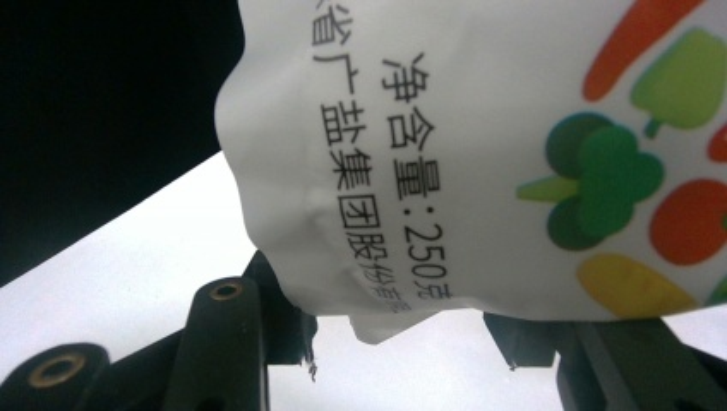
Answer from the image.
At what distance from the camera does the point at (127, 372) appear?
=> approx. 0.060 m
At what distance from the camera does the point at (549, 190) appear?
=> approx. 0.052 m
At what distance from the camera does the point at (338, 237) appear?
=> approx. 0.064 m
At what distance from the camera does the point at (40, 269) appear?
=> approx. 0.328 m
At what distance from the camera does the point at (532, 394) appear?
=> approx. 0.166 m
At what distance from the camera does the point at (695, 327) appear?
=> approx. 0.178 m
